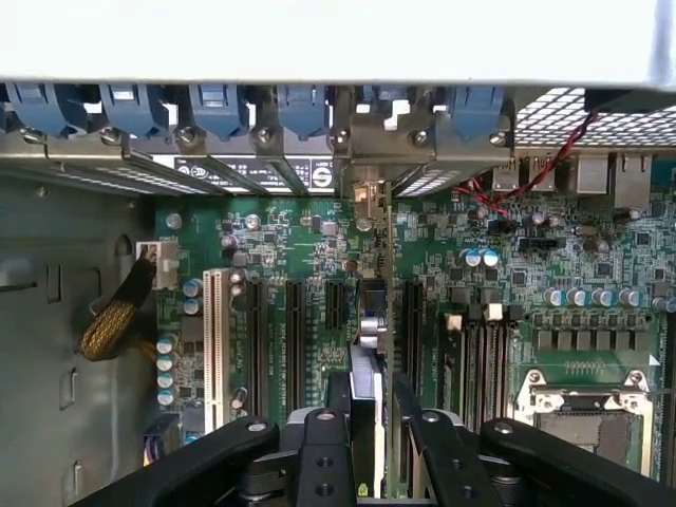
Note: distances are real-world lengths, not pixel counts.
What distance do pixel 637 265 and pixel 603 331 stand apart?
1.61 inches

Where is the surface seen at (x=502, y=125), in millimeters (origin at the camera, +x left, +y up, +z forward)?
(-43, 34, 107)

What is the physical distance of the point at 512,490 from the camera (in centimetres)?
9.4

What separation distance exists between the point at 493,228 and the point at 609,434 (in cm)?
13.1

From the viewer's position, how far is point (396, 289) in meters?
0.219

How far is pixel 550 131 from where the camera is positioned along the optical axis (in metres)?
0.153

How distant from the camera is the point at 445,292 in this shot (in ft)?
0.722

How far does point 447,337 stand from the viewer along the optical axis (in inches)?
8.62

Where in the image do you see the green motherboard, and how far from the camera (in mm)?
(465, 265), 219 mm

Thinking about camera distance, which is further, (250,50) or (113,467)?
(113,467)

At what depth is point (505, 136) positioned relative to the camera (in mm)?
108

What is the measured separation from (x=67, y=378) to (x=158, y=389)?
0.064 metres

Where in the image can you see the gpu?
[379, 318]

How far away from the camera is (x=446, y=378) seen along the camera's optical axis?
22.0 centimetres

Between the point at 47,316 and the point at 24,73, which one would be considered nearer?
the point at 24,73

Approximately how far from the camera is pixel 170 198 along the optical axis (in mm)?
218

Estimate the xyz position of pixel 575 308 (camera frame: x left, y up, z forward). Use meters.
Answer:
(-0.127, -0.027, 0.221)

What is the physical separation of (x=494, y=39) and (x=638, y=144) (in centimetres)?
15.2

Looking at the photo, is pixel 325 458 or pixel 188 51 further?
pixel 325 458
